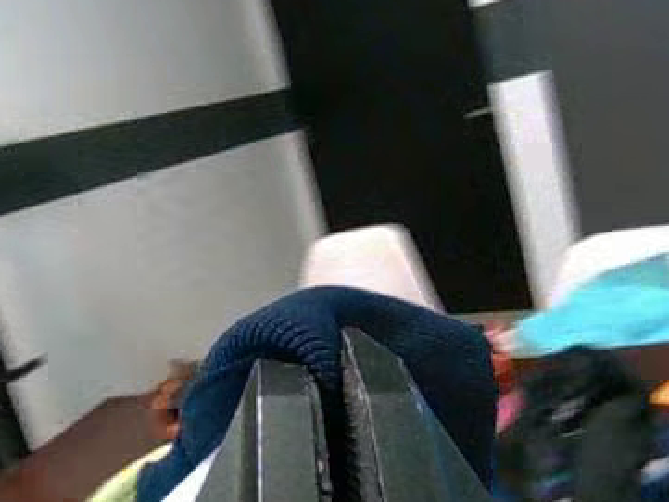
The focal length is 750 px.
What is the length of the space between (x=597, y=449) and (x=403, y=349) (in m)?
0.442

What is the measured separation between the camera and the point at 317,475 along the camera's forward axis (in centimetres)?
7.9

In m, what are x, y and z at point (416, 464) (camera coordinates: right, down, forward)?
(0.008, 0.022, 0.079)

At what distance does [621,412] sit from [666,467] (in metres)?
0.059

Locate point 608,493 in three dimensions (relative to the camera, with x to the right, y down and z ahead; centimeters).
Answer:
(17.0, 15.2, 49.4)

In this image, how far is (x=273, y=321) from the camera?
11.0 cm

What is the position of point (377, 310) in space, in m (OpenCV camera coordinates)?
(0.007, 0.010, 0.130)

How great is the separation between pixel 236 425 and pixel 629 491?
18.48 inches

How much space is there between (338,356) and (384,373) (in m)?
0.010

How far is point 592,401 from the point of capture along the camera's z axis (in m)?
0.571

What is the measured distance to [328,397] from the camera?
0.097m

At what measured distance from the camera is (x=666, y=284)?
1305 mm

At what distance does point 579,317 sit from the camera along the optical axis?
1250 millimetres

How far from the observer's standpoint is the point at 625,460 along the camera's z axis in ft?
1.690

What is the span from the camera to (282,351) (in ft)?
0.340

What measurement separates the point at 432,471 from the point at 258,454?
0.060ft

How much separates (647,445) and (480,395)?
44.3 centimetres

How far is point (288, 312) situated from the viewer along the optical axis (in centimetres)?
11.3
